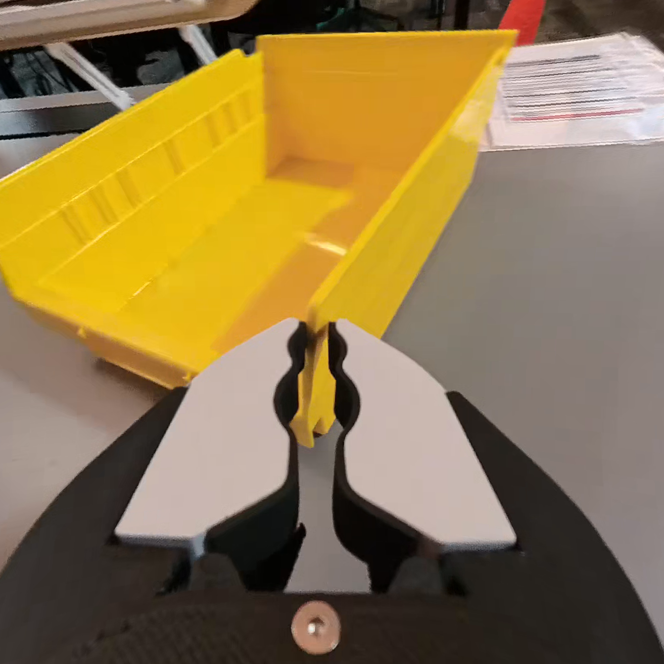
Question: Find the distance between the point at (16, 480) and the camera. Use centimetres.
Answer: 20.9 centimetres

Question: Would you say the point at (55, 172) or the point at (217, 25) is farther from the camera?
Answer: the point at (217, 25)

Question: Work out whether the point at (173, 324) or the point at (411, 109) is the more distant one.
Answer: the point at (411, 109)

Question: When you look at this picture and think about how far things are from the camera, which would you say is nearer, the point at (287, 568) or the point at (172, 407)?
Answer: the point at (172, 407)

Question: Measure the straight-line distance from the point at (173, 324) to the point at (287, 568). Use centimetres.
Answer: 17.0 centimetres

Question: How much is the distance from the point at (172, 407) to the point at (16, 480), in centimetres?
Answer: 19.1 centimetres

